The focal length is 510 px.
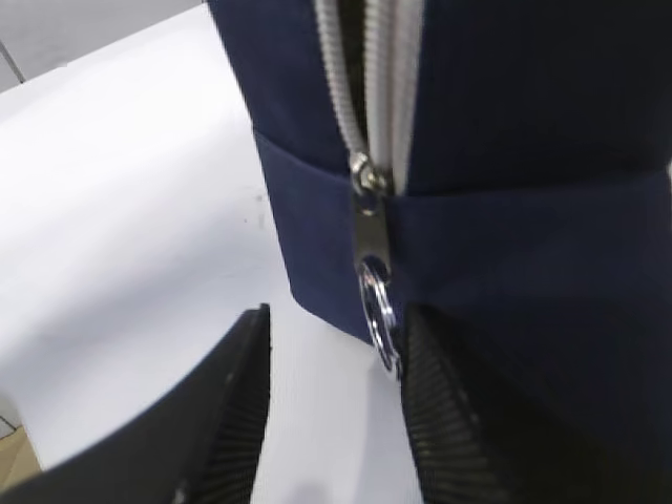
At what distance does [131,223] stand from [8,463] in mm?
141

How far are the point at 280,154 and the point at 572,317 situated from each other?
0.075m

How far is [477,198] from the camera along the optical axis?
0.315ft

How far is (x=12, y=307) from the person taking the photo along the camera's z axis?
0.877 feet

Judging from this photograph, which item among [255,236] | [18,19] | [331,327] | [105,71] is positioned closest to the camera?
[331,327]

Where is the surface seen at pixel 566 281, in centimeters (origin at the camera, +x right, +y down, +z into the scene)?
(4.5, 1.0, 10.3)

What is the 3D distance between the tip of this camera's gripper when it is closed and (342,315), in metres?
0.052

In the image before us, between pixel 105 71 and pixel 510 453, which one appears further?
pixel 105 71

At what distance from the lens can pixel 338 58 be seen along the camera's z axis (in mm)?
91

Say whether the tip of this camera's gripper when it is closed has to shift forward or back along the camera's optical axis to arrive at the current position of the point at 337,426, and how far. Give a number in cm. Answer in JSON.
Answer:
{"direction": "forward", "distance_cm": 5.9}

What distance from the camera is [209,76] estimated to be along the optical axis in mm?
462

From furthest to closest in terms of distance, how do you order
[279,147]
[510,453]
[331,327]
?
[331,327] → [279,147] → [510,453]

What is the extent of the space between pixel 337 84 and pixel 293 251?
7.6 cm

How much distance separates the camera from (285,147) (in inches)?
4.82

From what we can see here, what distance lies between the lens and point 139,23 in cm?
107.9

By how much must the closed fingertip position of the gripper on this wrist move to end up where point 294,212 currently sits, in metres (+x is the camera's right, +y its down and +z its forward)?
(-0.011, -0.031, 0.021)

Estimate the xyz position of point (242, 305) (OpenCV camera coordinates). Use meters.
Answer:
(-0.043, 0.032, 0.230)

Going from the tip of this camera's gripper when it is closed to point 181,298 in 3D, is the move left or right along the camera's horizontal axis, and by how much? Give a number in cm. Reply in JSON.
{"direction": "left", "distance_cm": 7.2}

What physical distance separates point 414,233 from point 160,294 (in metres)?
0.180

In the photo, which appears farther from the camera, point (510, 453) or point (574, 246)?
point (574, 246)

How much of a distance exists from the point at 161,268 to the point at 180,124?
0.548 feet

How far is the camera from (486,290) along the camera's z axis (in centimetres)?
10.8

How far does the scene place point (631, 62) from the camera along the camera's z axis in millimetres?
77

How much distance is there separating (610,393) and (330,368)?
106 mm

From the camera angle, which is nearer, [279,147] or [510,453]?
[510,453]

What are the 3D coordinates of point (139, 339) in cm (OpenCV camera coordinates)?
(-8.8, 4.7, 22.9)

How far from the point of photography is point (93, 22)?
3.318 ft
